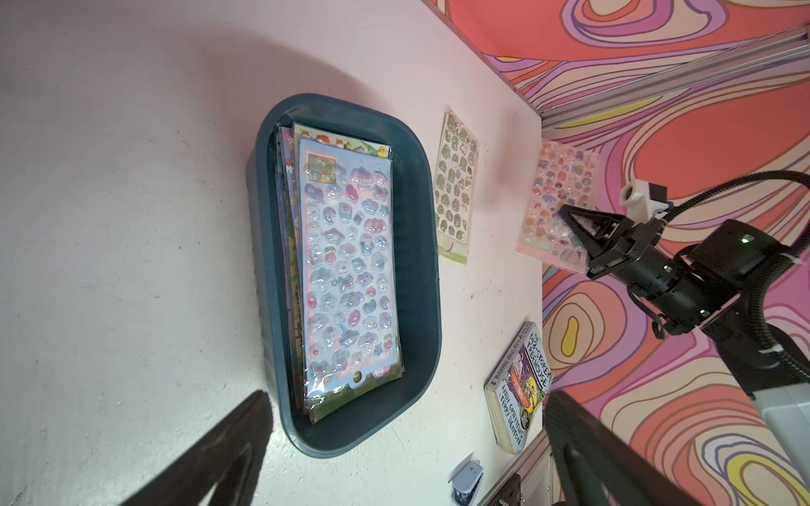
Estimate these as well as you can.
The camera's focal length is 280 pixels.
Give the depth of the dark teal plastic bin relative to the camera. 29.5 centimeters
